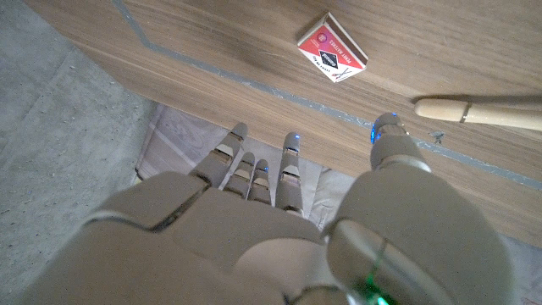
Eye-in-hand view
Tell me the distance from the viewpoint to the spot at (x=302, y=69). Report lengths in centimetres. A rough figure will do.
Roughly 21 centimetres from the viewpoint.

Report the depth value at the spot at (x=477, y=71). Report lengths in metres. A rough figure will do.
Estimated at 0.15 metres.

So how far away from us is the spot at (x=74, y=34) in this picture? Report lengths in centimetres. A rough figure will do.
The depth is 33 centimetres.

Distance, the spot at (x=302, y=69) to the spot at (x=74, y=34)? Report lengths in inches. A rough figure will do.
Somewhere around 16 inches.

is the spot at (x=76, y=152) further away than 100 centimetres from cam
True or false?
false

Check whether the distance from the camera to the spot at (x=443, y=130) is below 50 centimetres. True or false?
true

